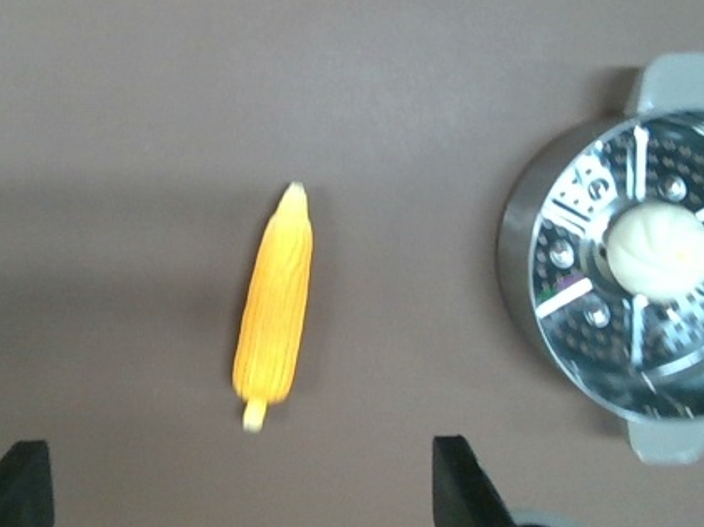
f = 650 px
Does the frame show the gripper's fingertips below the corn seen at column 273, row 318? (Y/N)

Y.

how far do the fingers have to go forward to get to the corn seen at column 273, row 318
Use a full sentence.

The approach depth from the fingertips to the corn seen at column 273, row 318 is about 33.3 centimetres.

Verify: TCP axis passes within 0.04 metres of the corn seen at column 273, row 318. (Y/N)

N

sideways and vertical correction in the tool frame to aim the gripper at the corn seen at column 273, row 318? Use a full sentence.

Aligning the claw with the corn seen at column 273, row 318 in the gripper's frame takes 0.4 centimetres to the right and 6.2 centimetres down.

